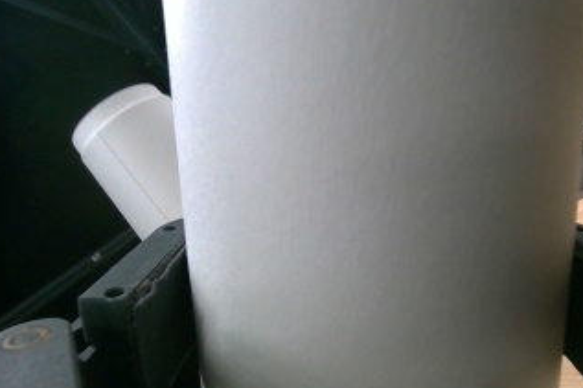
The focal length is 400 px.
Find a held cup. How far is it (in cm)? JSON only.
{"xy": [379, 217], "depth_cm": 5.5}
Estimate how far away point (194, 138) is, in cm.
6.3
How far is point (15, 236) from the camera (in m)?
1.168
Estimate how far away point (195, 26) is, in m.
0.058
